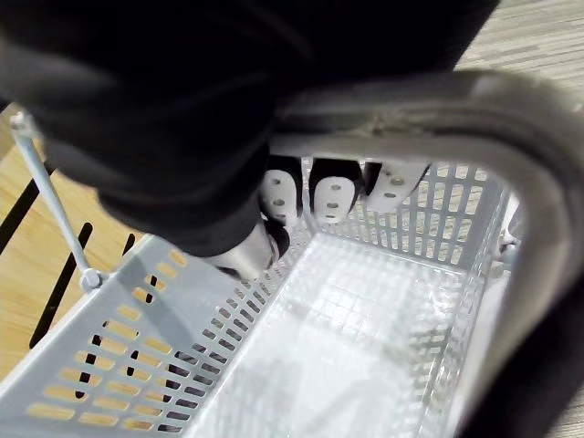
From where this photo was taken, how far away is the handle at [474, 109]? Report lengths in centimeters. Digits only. 4.8
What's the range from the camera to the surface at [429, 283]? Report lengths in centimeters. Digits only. 31.9
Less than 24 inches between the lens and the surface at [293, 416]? Yes
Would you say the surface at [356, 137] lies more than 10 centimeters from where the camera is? No
